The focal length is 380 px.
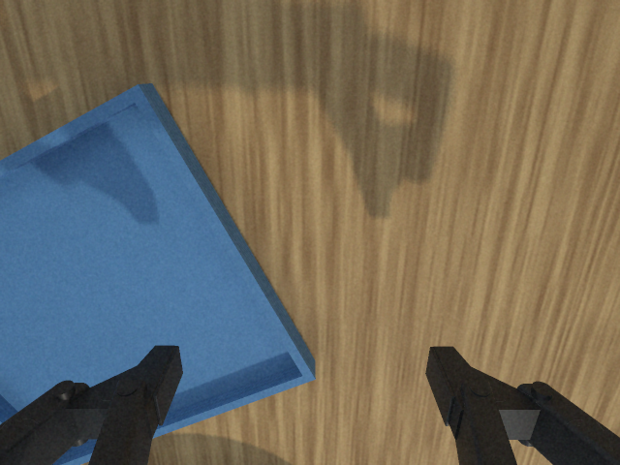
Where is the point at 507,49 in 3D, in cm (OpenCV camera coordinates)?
(5.8, -5.4, 11.3)

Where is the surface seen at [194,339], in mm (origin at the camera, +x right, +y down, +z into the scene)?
(-45, 42, 150)

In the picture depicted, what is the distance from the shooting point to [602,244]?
0.450 ft

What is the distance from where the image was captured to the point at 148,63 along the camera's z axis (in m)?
0.12

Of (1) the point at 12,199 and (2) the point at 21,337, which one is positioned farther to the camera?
(2) the point at 21,337

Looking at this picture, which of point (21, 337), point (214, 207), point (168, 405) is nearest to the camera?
point (168, 405)

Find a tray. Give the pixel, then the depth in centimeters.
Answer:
(132, 270), 13.9 centimeters

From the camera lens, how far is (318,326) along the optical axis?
152 millimetres

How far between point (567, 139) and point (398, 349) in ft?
0.31

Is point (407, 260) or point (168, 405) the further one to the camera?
point (407, 260)

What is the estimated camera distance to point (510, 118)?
0.396ft

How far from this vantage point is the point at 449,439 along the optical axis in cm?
17.5

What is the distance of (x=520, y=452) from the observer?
178 millimetres

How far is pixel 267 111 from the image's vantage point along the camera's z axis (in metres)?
0.12

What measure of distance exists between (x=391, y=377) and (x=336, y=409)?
0.095 ft

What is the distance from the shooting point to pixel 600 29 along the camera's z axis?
11.1 centimetres

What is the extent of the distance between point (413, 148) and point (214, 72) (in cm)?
6.6

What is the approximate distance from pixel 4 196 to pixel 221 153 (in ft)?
0.24
